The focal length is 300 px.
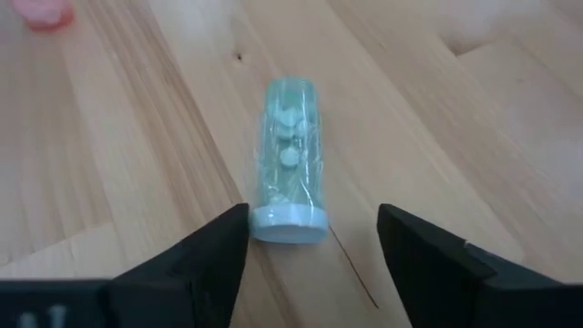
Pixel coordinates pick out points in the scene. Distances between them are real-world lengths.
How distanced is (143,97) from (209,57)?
0.037 metres

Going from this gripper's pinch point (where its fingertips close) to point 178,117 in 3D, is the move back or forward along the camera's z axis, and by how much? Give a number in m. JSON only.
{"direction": "forward", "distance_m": 0.023}

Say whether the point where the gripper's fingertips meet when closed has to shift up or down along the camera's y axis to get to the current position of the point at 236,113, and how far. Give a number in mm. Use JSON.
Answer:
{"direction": "up", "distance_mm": 41}

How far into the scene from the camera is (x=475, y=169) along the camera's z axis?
133mm

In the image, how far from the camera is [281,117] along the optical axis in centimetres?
11.1

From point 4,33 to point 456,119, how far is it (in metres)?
0.227

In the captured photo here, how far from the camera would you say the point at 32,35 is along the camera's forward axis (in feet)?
0.476

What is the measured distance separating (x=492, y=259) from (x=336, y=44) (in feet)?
0.421

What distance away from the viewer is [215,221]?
0.082 metres

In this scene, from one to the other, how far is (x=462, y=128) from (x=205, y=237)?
129 millimetres

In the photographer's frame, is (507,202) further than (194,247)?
Yes

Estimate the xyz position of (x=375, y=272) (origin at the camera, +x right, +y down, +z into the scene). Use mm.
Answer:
(31, 42, 111)

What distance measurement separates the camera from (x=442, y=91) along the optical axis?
5.92 inches

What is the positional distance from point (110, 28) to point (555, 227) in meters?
0.229

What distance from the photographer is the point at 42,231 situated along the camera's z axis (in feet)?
0.355

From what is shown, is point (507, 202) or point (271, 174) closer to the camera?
point (271, 174)

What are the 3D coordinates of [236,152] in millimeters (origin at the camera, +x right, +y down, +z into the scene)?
(-24, -4, 127)

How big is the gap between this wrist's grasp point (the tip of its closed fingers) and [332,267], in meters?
0.021

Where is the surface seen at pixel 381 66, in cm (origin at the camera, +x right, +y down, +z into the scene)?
(4.6, -5.1, 15.4)

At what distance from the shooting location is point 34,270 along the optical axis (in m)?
0.103

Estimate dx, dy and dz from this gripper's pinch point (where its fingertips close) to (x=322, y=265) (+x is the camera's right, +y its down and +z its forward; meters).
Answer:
(0.001, 0.020, 0.002)

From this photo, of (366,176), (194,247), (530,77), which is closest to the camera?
(194,247)

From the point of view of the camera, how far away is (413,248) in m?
0.085

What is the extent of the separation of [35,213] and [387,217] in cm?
13.1

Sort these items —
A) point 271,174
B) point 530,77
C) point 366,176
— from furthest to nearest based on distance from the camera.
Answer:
1. point 530,77
2. point 366,176
3. point 271,174

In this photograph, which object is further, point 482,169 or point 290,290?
point 482,169

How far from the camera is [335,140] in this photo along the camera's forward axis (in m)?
0.133
